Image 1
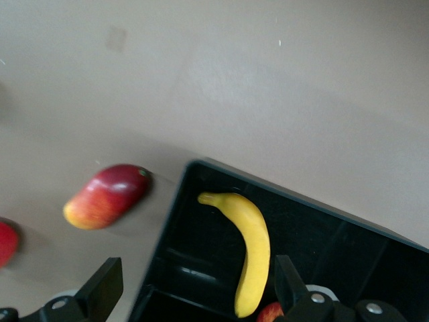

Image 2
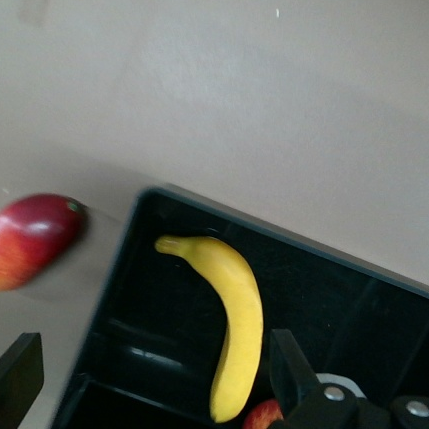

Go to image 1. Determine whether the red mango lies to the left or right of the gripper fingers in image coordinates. Left
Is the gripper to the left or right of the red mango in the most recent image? Right
